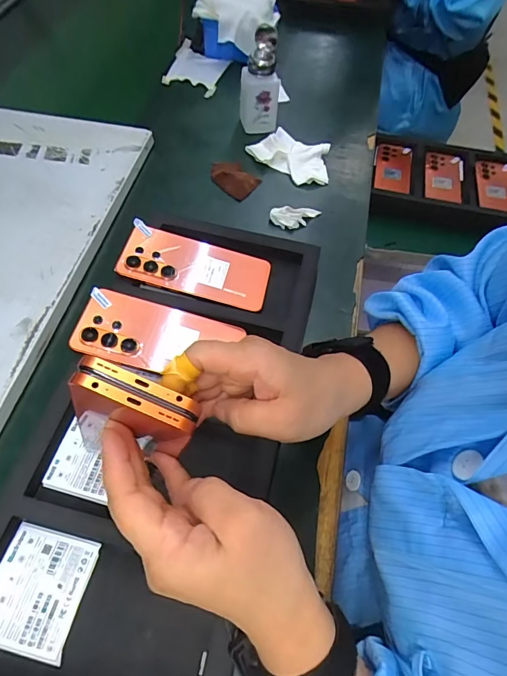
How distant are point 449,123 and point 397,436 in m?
1.505

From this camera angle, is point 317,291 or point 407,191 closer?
point 317,291

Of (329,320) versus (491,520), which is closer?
(491,520)

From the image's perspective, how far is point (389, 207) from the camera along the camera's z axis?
89.4cm

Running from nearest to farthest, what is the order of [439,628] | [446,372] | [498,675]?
1. [498,675]
2. [439,628]
3. [446,372]

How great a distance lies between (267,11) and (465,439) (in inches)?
28.61

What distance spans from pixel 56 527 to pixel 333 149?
0.627m

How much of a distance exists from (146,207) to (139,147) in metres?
0.109

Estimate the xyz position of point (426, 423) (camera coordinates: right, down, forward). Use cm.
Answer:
(11.7, 5.8, 27.6)

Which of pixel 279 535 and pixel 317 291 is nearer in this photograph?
pixel 279 535

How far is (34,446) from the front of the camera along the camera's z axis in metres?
0.379

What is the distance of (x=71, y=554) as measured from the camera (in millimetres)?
341

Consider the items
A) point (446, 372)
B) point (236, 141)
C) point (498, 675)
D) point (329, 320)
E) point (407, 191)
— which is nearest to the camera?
point (498, 675)

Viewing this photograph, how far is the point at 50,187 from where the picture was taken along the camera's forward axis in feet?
1.779

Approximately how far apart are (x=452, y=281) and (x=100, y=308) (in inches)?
13.37

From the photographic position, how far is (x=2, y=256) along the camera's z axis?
487 mm

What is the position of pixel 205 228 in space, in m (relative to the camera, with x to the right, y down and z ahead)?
(-0.060, -0.137, 0.511)

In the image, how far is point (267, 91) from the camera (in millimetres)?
597

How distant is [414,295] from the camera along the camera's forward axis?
357 millimetres

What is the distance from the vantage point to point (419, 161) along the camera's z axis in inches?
38.48

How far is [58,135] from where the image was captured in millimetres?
593

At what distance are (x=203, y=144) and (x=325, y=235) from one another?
23.2 cm

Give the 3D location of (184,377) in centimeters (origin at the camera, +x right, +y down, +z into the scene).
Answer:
(-4.5, 2.6, 26.6)
